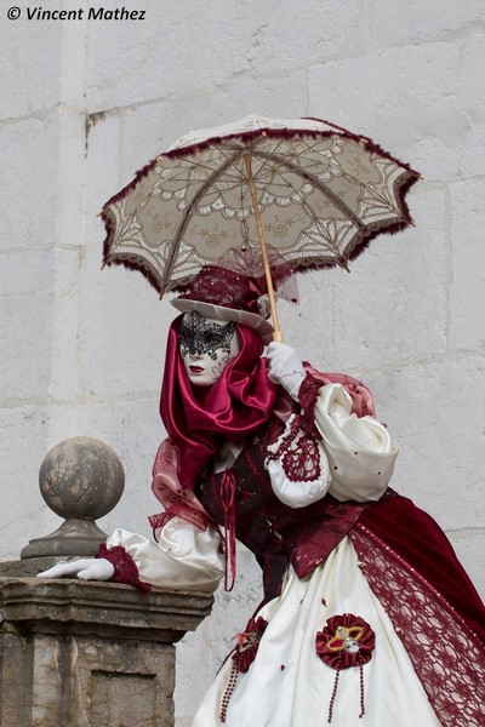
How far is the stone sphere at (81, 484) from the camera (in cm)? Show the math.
Opposite edges: (38, 478), (124, 478)
Real size ~ 25.4 cm
Size in the image = 124 - 38 = 86 px
Focal length ~ 3100 px
Distance from the camera = focal length * real size / size in the image = 3100 * 25.4 / 86 = 915.6 cm
